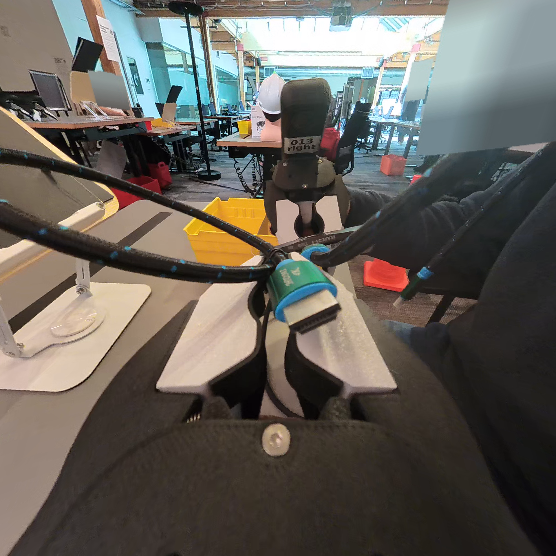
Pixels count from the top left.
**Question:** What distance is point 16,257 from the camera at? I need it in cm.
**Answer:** ~25.5cm

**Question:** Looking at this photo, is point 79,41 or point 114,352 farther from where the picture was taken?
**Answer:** Point 79,41

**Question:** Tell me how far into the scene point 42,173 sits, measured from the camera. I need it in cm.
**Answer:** ~34.6cm

